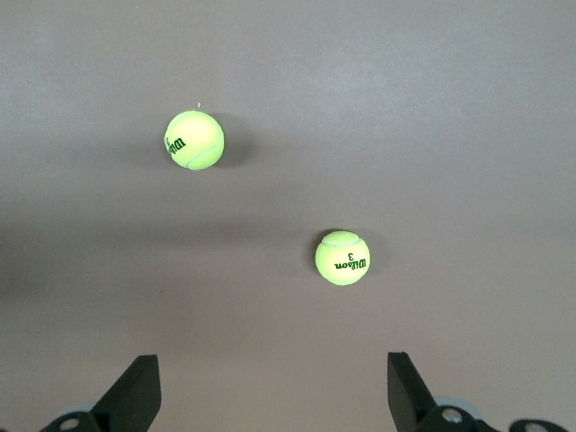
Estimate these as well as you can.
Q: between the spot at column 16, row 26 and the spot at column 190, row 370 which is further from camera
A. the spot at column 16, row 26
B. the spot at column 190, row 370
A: B
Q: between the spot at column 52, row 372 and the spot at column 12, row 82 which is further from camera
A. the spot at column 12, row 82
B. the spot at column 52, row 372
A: B
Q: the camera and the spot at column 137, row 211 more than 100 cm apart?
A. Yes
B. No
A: B
